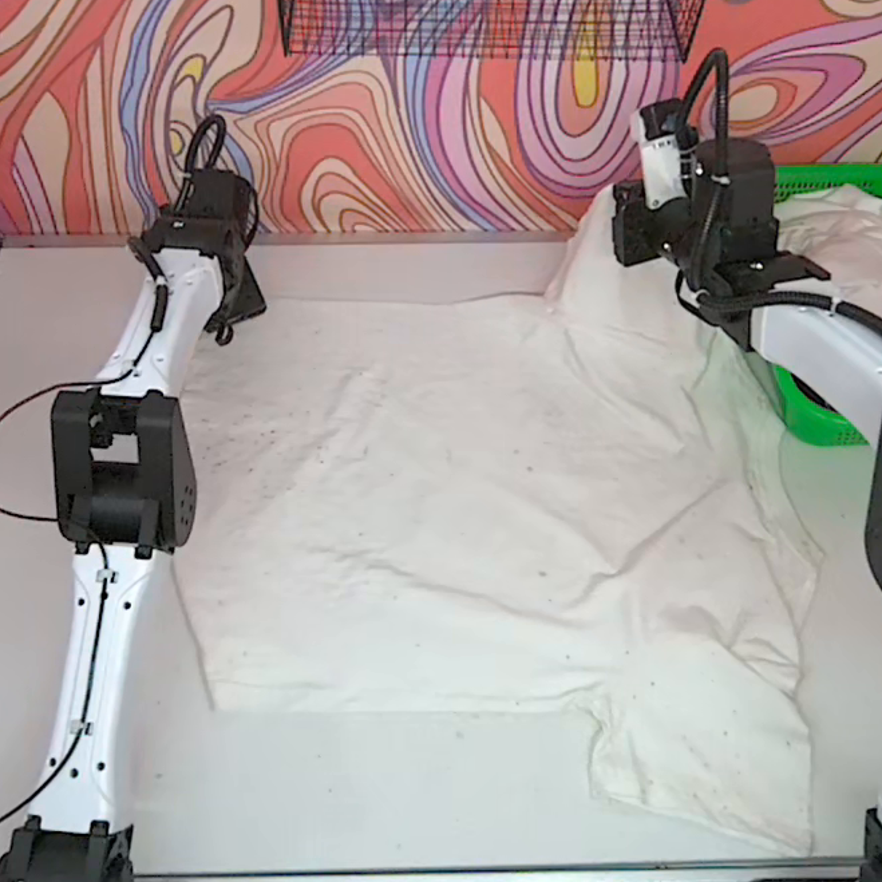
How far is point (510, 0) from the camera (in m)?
1.05
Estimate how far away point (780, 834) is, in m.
0.79
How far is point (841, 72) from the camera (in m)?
1.12
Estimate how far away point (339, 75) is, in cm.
111.1
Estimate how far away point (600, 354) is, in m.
1.08
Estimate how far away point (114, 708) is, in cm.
68.9
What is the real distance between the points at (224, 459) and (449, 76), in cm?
49.5
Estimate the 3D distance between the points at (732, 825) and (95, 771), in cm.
51.1
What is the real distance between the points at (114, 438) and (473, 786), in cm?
41.7
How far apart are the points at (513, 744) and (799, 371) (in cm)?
40.8
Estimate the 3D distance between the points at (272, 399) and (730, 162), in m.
0.56
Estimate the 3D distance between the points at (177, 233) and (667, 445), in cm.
55.1
